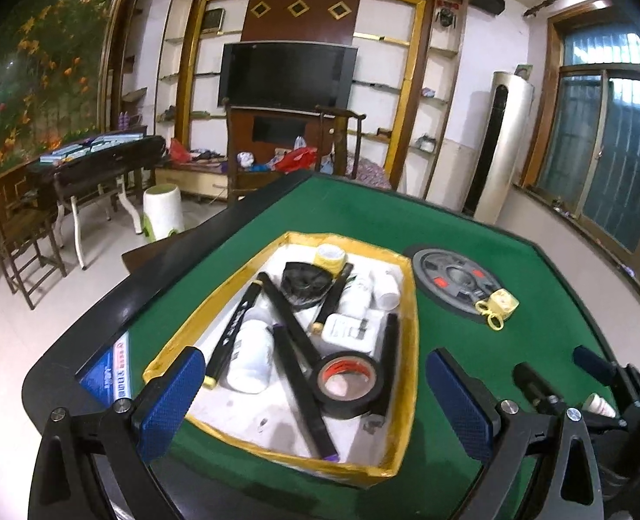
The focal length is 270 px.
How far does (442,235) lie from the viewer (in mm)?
595

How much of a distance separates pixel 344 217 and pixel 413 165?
1.980 m

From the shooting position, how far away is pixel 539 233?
4.649ft

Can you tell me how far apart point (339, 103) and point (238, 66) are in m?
1.023

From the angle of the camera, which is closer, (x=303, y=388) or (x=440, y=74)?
(x=303, y=388)

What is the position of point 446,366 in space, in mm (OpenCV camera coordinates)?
(48, 39, 86)

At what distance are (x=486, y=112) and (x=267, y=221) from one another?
8.032ft

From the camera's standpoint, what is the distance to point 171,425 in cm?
6.5

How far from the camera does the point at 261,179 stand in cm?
160.5

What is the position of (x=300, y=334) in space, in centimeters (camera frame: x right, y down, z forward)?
(-1.9, 7.3, 25.6)

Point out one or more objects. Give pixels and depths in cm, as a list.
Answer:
- charger (350,330): 25.2 cm
- green tabletop (536,310): 38.6 cm
- tray (408,362): 21.2 cm
- yellow keychain (499,306): 34.6 cm
- tape roll (348,377): 23.0 cm
- white bottle (250,356): 19.8 cm

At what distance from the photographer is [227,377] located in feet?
0.674

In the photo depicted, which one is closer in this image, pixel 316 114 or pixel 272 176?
pixel 272 176

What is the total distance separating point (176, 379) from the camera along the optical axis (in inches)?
2.94

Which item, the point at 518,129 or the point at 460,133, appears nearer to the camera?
the point at 518,129

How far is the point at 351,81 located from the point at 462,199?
1413 millimetres

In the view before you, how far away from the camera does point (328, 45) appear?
1.713 metres

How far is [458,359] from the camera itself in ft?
0.890
